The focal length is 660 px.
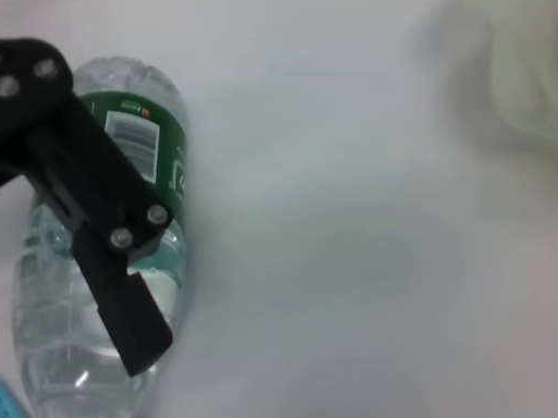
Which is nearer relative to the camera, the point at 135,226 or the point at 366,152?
the point at 135,226

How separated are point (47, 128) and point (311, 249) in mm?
152

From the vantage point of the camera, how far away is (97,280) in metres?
0.145

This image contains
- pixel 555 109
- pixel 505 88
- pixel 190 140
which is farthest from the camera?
pixel 190 140

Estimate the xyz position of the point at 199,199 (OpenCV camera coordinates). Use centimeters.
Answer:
(-3.7, -0.4, 30.5)

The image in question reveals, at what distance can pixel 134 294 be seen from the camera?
0.144 m

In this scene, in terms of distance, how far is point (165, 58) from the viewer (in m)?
0.374

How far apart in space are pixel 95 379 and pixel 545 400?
0.149 meters

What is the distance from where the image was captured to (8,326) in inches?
10.88

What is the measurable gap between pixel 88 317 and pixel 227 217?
0.321 feet

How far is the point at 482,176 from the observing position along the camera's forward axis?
0.951 feet

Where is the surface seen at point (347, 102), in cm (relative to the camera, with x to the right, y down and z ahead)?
(3.4, -5.3, 33.1)

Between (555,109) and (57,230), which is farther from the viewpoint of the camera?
(555,109)

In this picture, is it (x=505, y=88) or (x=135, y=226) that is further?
(x=505, y=88)

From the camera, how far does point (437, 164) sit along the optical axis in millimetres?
297

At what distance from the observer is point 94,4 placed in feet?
1.370

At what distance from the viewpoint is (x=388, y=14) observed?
36.9 cm

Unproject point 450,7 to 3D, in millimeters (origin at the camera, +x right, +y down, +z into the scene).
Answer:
(94, -111, 366)

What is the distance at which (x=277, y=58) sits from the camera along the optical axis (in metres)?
0.360

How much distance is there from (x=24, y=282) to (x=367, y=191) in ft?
0.485

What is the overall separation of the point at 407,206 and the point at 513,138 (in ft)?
0.200

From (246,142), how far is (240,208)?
0.137 ft

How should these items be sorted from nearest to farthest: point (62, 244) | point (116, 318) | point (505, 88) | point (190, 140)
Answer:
point (116, 318), point (62, 244), point (505, 88), point (190, 140)
